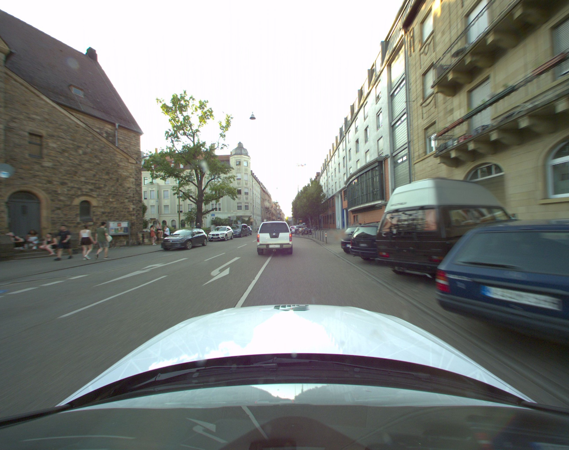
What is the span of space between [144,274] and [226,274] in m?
2.67

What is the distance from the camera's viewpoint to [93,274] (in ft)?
24.0

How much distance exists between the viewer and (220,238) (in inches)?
865

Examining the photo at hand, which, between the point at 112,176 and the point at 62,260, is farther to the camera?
the point at 112,176

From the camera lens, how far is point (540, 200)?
732cm

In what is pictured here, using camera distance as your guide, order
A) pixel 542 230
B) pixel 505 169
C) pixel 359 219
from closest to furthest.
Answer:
pixel 542 230 → pixel 505 169 → pixel 359 219

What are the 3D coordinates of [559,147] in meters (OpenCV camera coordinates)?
(10.11, -2.80, 7.94)

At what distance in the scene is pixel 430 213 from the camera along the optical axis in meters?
4.90

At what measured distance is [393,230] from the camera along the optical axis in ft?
18.6

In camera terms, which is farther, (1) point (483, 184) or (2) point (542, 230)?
(1) point (483, 184)

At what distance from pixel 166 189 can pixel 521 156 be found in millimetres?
59237

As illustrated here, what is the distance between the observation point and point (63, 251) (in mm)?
10428

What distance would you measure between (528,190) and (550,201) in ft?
2.79

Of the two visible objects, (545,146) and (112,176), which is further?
(112,176)

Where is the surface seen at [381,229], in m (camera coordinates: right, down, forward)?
(2.59, 0.16, 5.90)

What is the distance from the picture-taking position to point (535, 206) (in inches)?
296

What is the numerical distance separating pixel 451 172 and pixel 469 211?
7.88 metres

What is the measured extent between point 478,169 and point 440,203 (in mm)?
10740

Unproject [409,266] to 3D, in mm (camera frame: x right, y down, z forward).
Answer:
(2879, 998, 5075)

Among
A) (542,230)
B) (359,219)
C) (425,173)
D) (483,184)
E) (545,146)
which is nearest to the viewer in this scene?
(542,230)

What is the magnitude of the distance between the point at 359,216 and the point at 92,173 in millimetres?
27011

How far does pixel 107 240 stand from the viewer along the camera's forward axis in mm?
10630

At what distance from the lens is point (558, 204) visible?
686 centimetres
